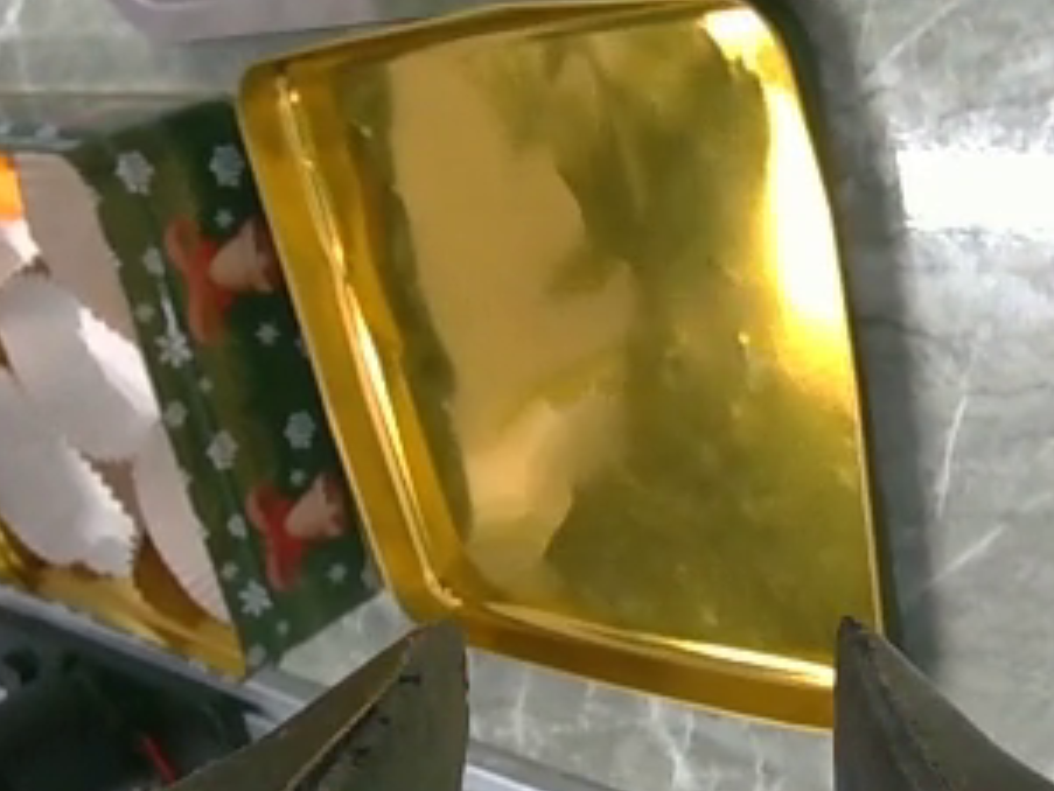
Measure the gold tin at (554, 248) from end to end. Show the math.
Physical span ≈ 17.9 cm
Endpoints: (499, 9), (657, 691)
Apparent span = sqrt((657 - 499)^2 + (691 - 9)^2) = 700 px
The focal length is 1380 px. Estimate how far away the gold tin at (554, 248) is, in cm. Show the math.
Distance = focal length * physical span / apparent span = 1380 * 17.9 / 700 = 35.3 cm
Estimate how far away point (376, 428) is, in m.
0.41
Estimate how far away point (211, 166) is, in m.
0.38
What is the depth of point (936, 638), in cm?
32.3
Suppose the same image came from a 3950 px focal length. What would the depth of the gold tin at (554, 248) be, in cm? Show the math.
Distance = focal length * physical span / apparent span = 3950 * 17.9 / 700 = 101.0 cm
